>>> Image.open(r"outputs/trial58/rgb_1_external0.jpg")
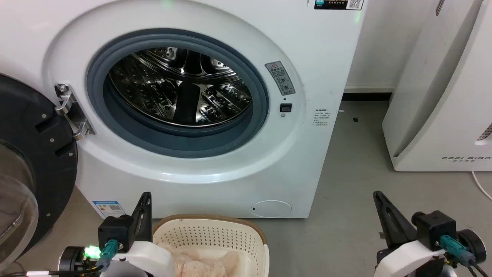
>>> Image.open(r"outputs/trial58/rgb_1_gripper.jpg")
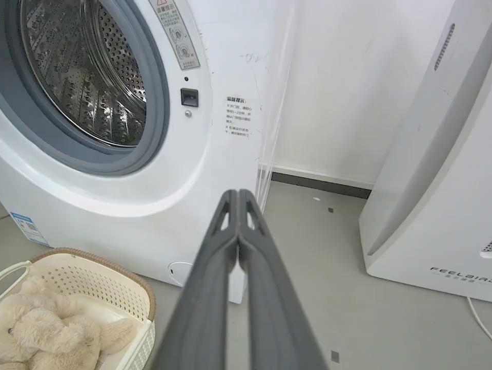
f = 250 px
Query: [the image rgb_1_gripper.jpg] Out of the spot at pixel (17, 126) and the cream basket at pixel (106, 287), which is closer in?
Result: The spot at pixel (17, 126).
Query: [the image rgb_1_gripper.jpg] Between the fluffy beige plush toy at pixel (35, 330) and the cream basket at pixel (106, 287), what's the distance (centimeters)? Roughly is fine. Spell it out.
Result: Sixteen centimetres.
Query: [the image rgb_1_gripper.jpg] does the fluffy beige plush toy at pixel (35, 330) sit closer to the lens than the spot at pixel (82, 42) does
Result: Yes.
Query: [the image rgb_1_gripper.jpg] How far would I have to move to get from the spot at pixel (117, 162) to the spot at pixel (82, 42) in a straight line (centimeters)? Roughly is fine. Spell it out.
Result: Thirty-five centimetres.
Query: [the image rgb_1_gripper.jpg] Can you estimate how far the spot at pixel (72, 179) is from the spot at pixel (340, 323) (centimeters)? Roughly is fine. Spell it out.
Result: Sixty-five centimetres.
